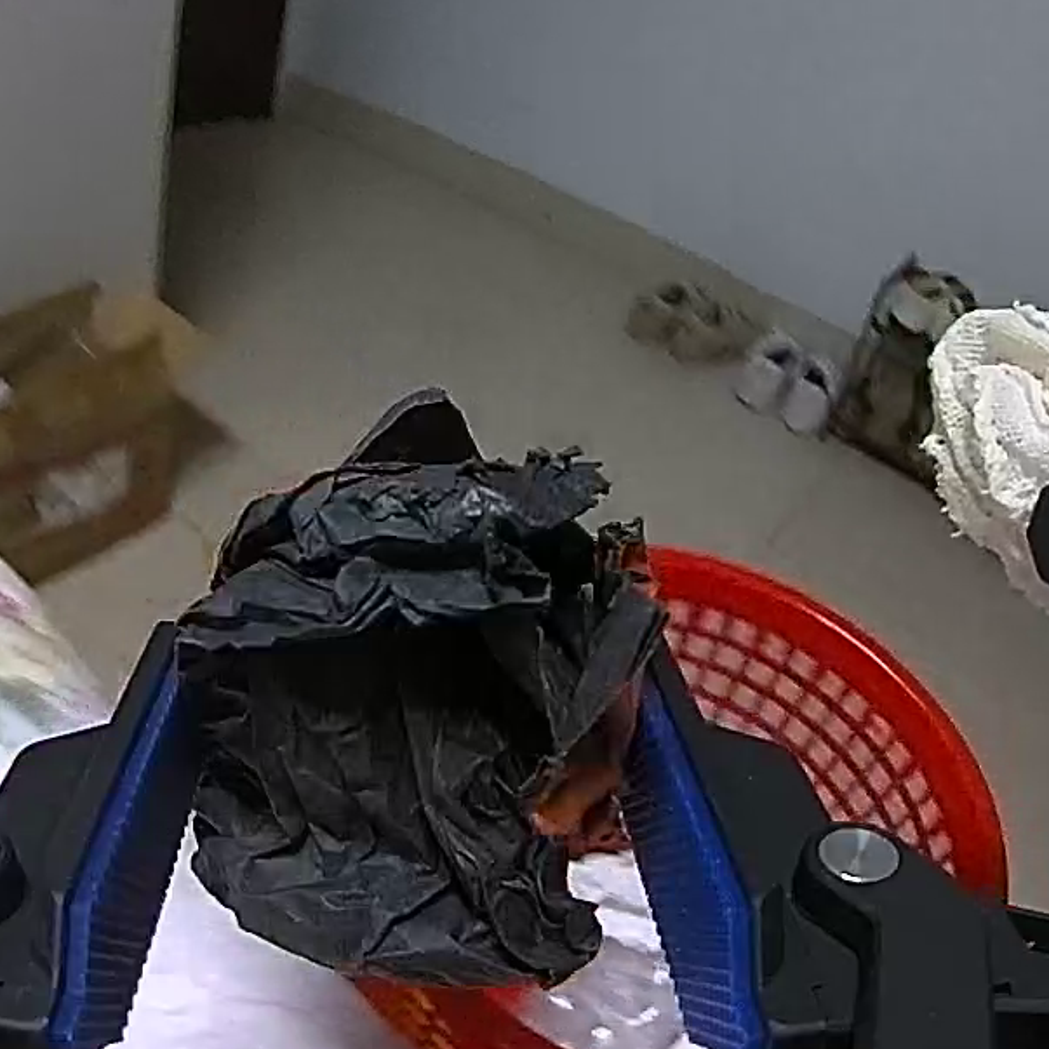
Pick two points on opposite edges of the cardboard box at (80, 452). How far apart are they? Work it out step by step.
Actual span ≈ 29.2 cm
Endpoints: (24, 307), (116, 542)
Span in the image = sqrt((116 - 24)^2 + (542 - 307)^2) = 252 px
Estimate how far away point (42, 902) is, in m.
0.07
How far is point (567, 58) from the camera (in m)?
2.07
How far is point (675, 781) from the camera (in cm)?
8.8
